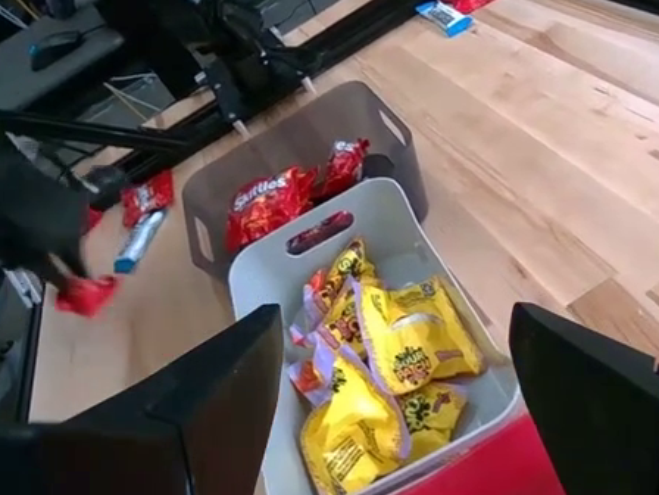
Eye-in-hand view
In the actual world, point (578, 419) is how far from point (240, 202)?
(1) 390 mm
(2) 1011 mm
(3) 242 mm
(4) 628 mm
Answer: 1
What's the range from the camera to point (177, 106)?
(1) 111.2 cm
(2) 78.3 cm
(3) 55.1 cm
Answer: 2
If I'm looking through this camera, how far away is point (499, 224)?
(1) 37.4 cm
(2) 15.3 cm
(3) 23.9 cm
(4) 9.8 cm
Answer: 1
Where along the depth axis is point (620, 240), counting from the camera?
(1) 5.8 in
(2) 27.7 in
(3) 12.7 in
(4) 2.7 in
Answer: 3
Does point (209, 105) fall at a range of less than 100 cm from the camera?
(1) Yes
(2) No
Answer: 1
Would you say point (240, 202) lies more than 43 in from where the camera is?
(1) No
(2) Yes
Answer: 1
